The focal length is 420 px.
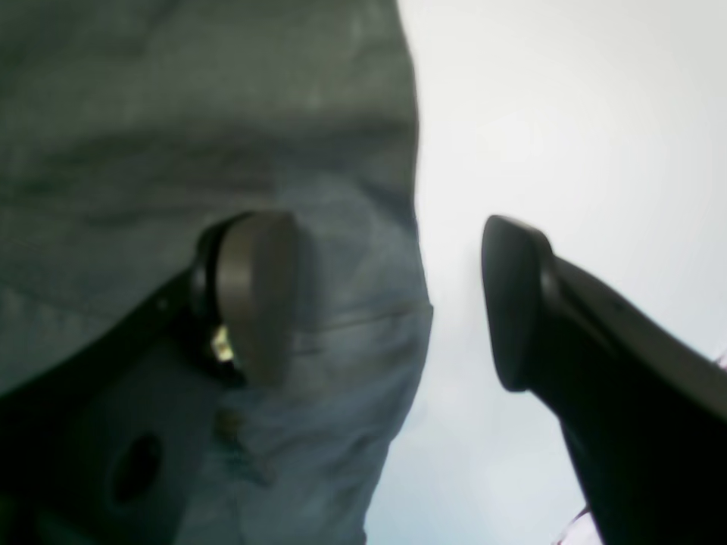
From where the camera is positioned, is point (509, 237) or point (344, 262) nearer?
point (509, 237)

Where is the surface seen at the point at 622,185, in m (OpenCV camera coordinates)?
(0.116, -0.039, 0.180)

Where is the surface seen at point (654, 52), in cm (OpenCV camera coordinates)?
(11.0, -8.3, 15.1)

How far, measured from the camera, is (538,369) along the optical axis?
0.270 feet

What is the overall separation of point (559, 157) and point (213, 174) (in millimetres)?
125

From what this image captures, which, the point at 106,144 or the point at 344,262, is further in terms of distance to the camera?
the point at 344,262

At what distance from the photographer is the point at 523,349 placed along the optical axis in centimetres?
8.3

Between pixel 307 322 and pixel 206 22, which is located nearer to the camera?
pixel 206 22

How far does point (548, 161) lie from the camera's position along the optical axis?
15.7cm

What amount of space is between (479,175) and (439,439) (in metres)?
0.14

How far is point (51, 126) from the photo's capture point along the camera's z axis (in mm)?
98

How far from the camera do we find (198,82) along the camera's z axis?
0.10 m

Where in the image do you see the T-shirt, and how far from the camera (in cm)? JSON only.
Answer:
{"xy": [85, 114], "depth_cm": 9.9}

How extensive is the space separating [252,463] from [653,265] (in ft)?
0.74

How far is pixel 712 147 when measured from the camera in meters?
0.19

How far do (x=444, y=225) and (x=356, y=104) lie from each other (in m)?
0.06

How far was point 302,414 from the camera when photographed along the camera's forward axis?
16.6 cm

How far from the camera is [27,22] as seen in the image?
0.291 feet
